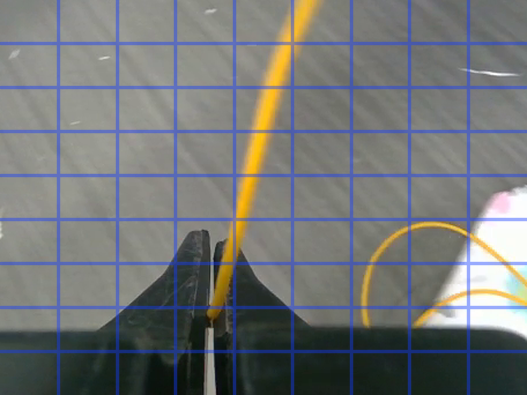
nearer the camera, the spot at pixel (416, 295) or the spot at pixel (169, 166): the spot at pixel (416, 295)
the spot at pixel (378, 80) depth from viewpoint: 27.2 cm
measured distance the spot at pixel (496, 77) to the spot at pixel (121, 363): 26.9 cm
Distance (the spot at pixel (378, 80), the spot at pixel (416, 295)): 11.3 cm
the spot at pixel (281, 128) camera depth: 27.6 cm
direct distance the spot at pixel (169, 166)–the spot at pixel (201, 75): 5.8 cm
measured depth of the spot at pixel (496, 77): 26.0 cm
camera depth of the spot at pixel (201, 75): 29.3 cm
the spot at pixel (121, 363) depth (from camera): 3.5 cm
